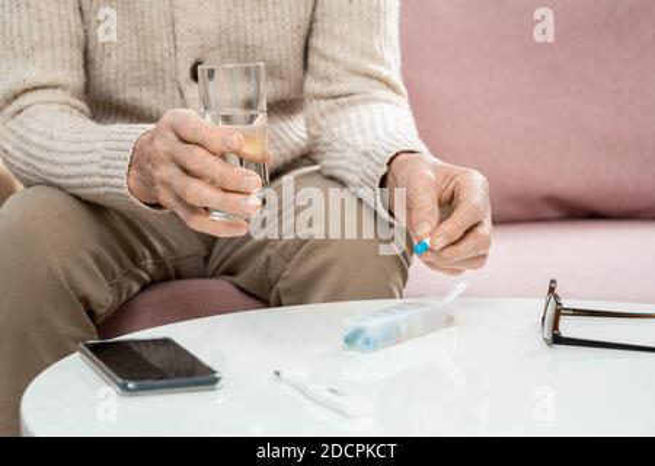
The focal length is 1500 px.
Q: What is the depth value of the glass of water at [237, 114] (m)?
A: about 1.46 meters
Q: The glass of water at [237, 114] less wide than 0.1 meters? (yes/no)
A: yes
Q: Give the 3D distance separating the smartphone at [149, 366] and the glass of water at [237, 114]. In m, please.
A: about 0.31 meters
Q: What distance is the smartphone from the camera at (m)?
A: about 1.26 meters
